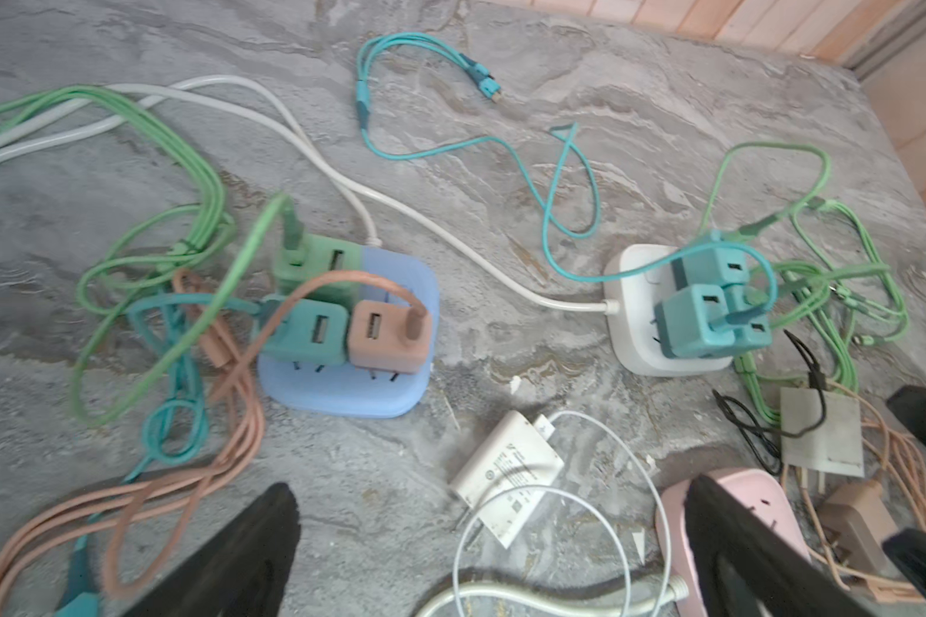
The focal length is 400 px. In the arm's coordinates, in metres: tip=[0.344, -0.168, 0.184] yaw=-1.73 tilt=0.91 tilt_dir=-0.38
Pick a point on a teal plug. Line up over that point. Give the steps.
Teal plug: pixel (687, 336)
Going straight down, the gripper lands at: (411, 478)
Gap right in the picture ~ 0.173 m
Gap up in the picture ~ 0.079 m
Picture right, in the arm's axes = (cos(yaw), sin(yaw)) = (cos(-1.73), sin(-1.73)) = (-0.159, -0.987)
Picture up, in the arm's axes = (-sin(yaw), cos(yaw)) = (0.987, -0.159)
Move = gap right * picture right + gap up * picture up = 0.173 * (-0.159, -0.987) + 0.079 * (0.987, -0.159) = (0.050, -0.183) m
Goal = tip + move = (0.344, -0.168) + (0.050, -0.183) = (0.394, -0.351) m
Distance to move = sqrt(0.050**2 + (-0.183)**2) = 0.190 m
Lined up to begin with (within 0.02 m)? 0.190 >= 0.02, so no
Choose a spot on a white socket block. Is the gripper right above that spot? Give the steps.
White socket block: pixel (639, 289)
Going straight down, the gripper lands at: (411, 478)
Gap right in the picture ~ 0.166 m
Gap up in the picture ~ 0.122 m
Picture right, in the arm's axes = (cos(yaw), sin(yaw)) = (cos(-1.73), sin(-1.73)) = (-0.159, -0.987)
Picture up, in the arm's axes = (-sin(yaw), cos(yaw)) = (0.987, -0.159)
Move = gap right * picture right + gap up * picture up = 0.166 * (-0.159, -0.987) + 0.122 * (0.987, -0.159) = (0.094, -0.183) m
Goal = tip + move = (0.344, -0.168) + (0.094, -0.183) = (0.438, -0.351) m
Distance to move = sqrt(0.094**2 + (-0.183)**2) = 0.206 m
Lined up (within 0.02 m)? 0.206 >= 0.02, so no
